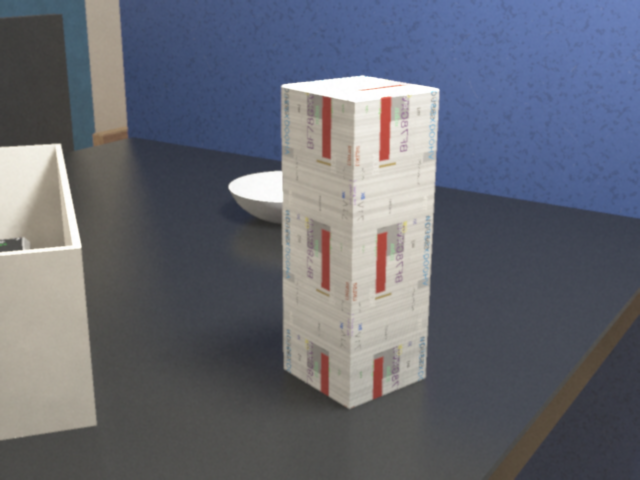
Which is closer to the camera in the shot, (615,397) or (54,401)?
(54,401)

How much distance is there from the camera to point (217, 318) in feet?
2.338

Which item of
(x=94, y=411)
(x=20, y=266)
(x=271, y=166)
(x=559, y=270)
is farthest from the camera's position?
(x=271, y=166)

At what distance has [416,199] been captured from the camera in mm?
561

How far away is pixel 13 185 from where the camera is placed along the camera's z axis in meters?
0.778

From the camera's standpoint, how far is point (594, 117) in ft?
3.225

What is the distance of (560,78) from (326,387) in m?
0.564

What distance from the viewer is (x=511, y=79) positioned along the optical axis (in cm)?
102.4

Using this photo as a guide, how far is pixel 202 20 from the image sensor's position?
49.39 inches

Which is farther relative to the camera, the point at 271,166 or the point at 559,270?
the point at 271,166

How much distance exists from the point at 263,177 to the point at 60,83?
59.5cm

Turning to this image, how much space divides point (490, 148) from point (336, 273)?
1.843 ft

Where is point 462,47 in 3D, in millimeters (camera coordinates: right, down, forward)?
(172, -233, 1047)

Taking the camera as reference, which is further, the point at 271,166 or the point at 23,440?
the point at 271,166

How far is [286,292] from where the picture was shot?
604 mm

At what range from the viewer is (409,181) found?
0.553m

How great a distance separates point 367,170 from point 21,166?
1.270 feet

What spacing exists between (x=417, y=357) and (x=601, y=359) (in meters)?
0.185

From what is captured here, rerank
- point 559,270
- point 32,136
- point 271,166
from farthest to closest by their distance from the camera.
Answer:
point 32,136 → point 271,166 → point 559,270

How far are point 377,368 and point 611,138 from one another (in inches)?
21.01

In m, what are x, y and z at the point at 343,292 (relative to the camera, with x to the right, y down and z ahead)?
(0.015, 0.033, 0.552)

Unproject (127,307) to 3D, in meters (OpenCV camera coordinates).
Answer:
(-0.163, 0.057, 0.734)

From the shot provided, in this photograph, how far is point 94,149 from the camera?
51.49 inches
